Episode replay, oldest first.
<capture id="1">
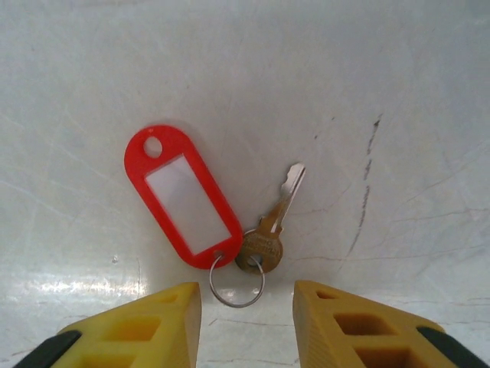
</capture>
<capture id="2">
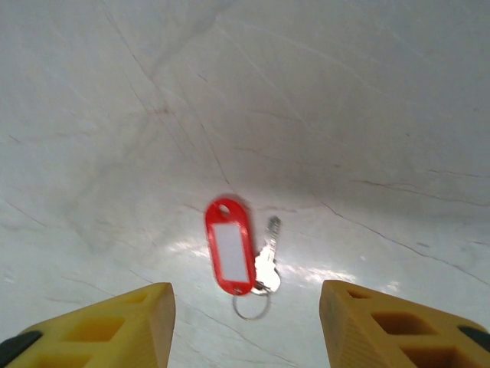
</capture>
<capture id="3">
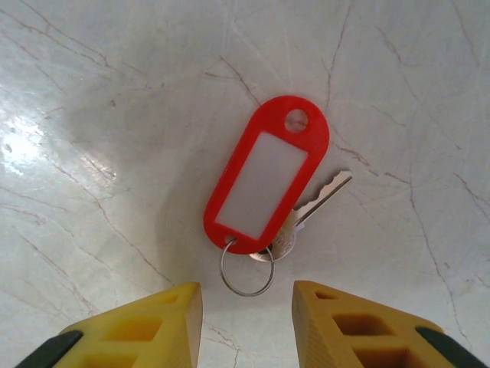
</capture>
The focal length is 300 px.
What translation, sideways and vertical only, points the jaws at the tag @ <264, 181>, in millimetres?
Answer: right 5 millimetres, then up 35 millimetres
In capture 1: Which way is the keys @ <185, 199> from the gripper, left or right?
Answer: left
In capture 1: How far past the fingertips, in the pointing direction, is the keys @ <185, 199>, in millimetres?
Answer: about 16 millimetres
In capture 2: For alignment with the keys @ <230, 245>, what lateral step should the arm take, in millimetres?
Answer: left 7 millimetres
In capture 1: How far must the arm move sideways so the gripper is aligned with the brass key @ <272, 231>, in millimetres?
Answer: right 8 millimetres
